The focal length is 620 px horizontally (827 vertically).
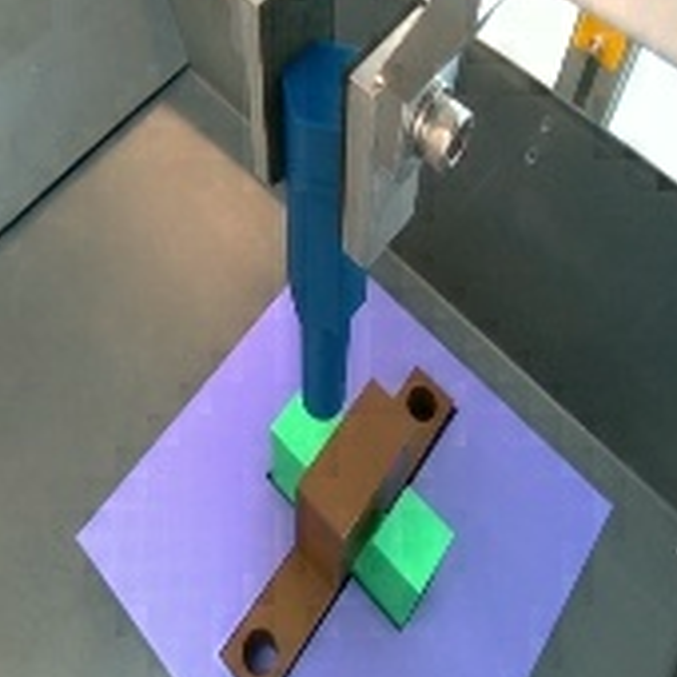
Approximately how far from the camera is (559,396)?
1.557ft

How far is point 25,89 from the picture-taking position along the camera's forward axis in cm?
50.6

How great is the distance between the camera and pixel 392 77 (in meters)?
0.110

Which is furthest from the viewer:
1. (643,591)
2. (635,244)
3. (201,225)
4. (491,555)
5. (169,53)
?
(169,53)

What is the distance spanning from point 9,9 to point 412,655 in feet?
1.593

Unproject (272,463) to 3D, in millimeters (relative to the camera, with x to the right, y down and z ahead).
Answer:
(-39, 55, 362)

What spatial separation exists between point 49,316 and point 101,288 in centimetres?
4.3

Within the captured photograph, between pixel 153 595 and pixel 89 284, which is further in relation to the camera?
pixel 89 284

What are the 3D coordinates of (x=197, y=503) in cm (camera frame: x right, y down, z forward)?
(-8.5, 7.5, 37.1)

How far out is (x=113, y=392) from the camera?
453 mm

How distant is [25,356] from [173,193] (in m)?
0.159

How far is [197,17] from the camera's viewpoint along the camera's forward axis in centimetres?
56.1

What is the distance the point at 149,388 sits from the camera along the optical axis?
457mm

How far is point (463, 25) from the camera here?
10.2 centimetres

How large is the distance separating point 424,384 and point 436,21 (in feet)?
1.014

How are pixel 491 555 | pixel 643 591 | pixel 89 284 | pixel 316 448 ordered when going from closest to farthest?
pixel 316 448 < pixel 491 555 < pixel 643 591 < pixel 89 284

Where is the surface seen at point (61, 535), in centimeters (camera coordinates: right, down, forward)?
(-18.7, 10.0, 40.9)

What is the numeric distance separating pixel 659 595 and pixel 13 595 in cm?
42.4

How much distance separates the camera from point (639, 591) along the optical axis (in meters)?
0.427

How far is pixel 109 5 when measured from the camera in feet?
1.790

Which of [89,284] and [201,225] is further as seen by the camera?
[201,225]

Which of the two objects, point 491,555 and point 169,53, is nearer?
point 491,555

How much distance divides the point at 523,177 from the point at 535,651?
0.225m
